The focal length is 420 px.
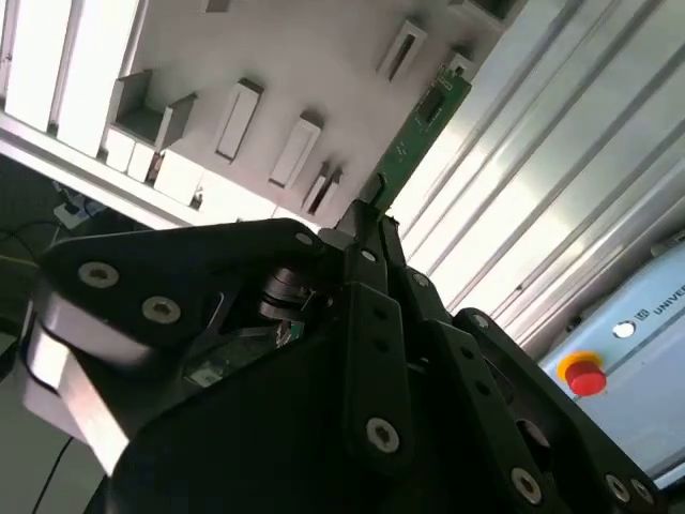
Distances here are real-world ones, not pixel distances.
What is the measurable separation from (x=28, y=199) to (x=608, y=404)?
5.070 ft

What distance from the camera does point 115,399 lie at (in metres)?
0.066

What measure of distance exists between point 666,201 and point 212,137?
0.353m

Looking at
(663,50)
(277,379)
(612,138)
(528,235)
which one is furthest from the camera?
(528,235)

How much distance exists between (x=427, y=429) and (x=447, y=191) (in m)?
0.276

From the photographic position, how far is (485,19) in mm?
234

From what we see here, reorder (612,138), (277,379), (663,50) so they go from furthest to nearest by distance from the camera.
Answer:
(612,138)
(663,50)
(277,379)

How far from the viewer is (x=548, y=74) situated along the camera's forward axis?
286 millimetres

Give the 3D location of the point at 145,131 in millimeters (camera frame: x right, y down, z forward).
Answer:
(-133, -84, 286)

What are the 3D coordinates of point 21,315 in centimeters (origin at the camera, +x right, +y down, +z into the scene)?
(-116.4, 22.1, 152.8)

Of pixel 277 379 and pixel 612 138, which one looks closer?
pixel 277 379

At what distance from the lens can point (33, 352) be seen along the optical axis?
0.075 metres

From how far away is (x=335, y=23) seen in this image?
0.890 ft

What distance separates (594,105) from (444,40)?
0.118 m

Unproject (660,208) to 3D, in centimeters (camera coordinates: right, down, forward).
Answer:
(25.2, -3.7, 33.0)

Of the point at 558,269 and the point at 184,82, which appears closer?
the point at 184,82

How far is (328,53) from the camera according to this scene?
0.920 feet

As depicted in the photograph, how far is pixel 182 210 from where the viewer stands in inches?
14.05

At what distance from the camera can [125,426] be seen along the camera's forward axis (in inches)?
2.48

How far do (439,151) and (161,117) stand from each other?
0.678 feet

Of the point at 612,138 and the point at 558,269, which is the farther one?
the point at 558,269

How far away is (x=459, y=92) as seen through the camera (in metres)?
0.156

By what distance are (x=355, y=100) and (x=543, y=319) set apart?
0.871ft
